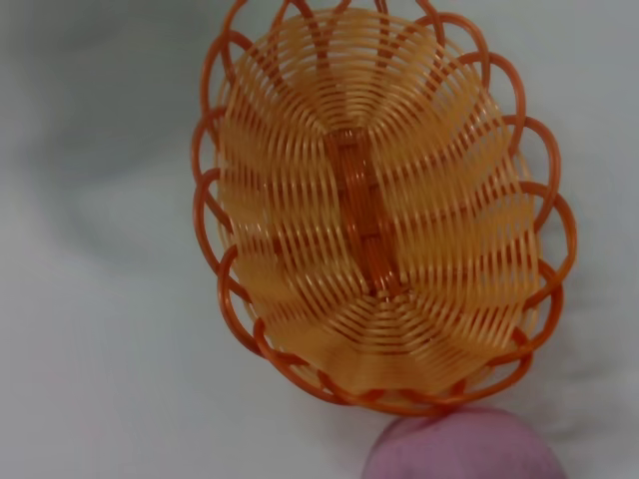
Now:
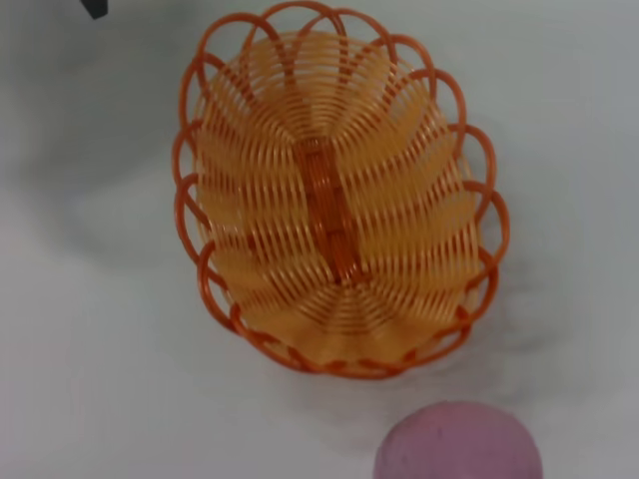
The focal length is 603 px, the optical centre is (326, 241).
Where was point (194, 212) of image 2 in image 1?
[214, 212]
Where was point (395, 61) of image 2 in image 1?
[443, 43]
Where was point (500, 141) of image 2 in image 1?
[558, 135]
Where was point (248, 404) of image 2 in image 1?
[270, 428]
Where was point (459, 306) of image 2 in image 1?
[516, 329]
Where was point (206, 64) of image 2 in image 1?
[231, 43]
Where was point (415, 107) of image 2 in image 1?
[465, 95]
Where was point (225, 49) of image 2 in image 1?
[252, 27]
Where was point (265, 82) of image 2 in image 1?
[295, 65]
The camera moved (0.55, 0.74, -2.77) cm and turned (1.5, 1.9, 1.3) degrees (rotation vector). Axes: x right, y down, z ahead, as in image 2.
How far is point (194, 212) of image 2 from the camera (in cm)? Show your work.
Match in image 1: (214, 212)
Lens distortion: small
Without the rotation = (214, 212) rotated by (-1.5, -1.9, -1.3) degrees = (193, 230)
Shift in y = 230 - 212 = 18 px
Pixels from centre = 230 - 241 = -11 px
Depth = (focal length * move down - pixels from centre * move ahead) / shift = (603 * 0.74 - (-11) * (-2.77)) / 18 = (446.22 - 30.47) / 18 = 415.75 / 18 = 23.1 cm
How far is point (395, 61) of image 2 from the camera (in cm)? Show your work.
Match in image 1: (443, 43)
Lens distortion: small
Without the rotation = (443, 43) rotated by (-1.5, -1.9, -1.3) degrees = (417, 59)
Shift in x = 417 - 395 = 22 px
Pixels from centre = 417 - 326 = 91 px
Depth = (focal length * move right - pixels from centre * move ahead) / shift = (603 * 0.55 - 91 * (-2.77)) / 22 = (331.65 - (-252.07)) / 22 = 583.72 / 22 = 26.5 cm
